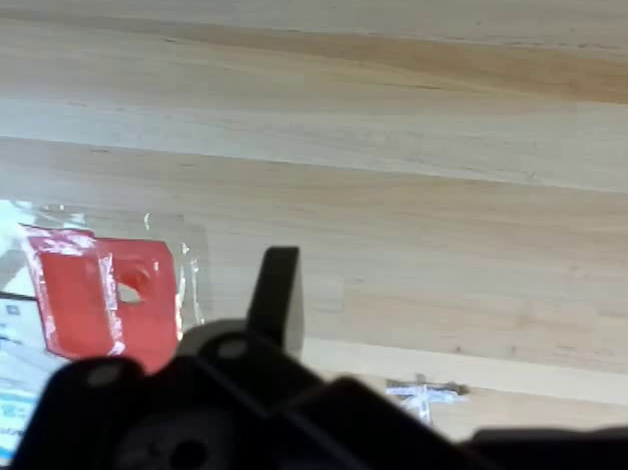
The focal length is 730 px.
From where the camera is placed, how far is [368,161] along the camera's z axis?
53.2 cm

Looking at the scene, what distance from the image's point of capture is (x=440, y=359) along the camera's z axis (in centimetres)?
61.9

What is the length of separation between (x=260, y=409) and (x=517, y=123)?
430 mm

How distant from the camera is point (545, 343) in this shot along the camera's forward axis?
58.8cm

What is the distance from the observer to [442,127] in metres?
0.506

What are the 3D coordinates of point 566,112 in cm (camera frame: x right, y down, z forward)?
(17.0, -8.3, 48.2)

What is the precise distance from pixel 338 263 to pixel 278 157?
101 millimetres

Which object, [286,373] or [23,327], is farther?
[23,327]

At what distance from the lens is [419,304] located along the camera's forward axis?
23.33 inches

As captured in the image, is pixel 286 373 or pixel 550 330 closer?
pixel 286 373

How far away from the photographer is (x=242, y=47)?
50.5 cm

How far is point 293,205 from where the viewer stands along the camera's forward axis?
1.853 ft

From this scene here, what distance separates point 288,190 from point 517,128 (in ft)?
0.576

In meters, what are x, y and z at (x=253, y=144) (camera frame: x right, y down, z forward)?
(-0.044, -0.067, 0.544)

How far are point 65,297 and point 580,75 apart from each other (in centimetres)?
46.6

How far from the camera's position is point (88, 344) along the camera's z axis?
689 mm

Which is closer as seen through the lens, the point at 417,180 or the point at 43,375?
the point at 417,180
